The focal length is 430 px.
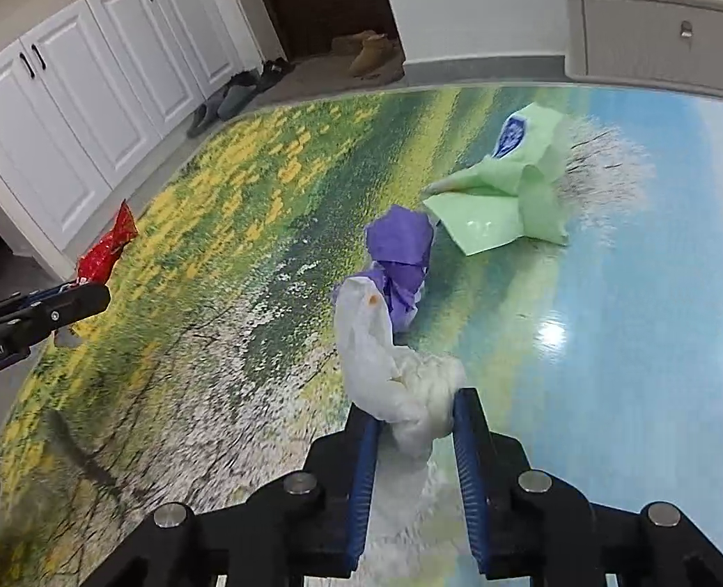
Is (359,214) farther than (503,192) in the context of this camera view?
Yes

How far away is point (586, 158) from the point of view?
22.9 centimetres

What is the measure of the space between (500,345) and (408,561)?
0.311ft

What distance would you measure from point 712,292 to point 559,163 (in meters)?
0.124

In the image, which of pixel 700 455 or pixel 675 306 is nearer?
pixel 700 455

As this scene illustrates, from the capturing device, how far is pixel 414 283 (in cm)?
18.1

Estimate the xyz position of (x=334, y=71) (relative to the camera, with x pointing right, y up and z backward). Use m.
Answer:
(-0.151, 1.037, -1.821)

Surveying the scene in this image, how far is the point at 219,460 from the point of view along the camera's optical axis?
0.182 metres

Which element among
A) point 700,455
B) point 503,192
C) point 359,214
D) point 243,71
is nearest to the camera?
point 700,455

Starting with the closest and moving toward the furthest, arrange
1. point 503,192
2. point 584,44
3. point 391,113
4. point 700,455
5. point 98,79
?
point 700,455, point 503,192, point 391,113, point 584,44, point 98,79

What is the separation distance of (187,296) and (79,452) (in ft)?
0.422

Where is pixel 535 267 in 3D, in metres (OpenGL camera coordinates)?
(0.082, 0.013, -0.191)

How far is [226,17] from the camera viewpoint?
187.1 centimetres

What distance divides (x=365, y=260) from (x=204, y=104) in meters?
2.088

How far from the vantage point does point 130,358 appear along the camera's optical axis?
0.252m

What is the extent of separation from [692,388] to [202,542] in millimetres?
169

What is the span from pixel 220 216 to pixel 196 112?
6.389ft

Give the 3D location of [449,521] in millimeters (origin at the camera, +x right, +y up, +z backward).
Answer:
(29, -81, -134)

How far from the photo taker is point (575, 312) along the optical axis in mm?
168

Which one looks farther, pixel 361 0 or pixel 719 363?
pixel 361 0

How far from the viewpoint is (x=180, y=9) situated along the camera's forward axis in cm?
163.7

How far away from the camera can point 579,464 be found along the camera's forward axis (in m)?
0.129

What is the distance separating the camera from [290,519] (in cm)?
6.8
